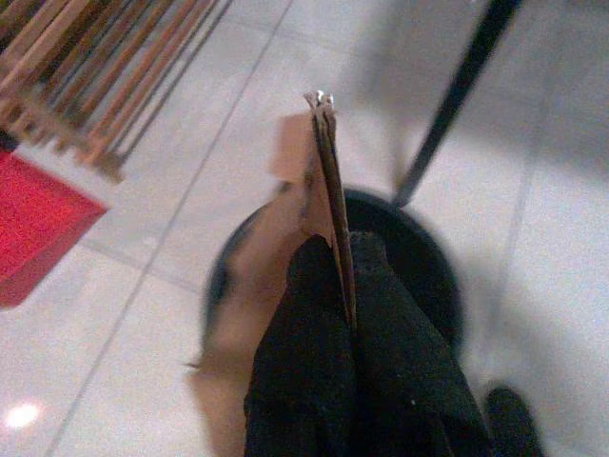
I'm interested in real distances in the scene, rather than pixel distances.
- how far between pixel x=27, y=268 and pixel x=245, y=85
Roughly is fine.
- around 0.48m
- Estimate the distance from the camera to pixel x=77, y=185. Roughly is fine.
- around 0.68m
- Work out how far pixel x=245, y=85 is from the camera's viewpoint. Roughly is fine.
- around 0.73m
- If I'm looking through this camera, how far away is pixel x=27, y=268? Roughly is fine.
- around 0.61m
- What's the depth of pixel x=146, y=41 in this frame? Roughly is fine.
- around 0.73m
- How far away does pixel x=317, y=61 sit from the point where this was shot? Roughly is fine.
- around 0.74m
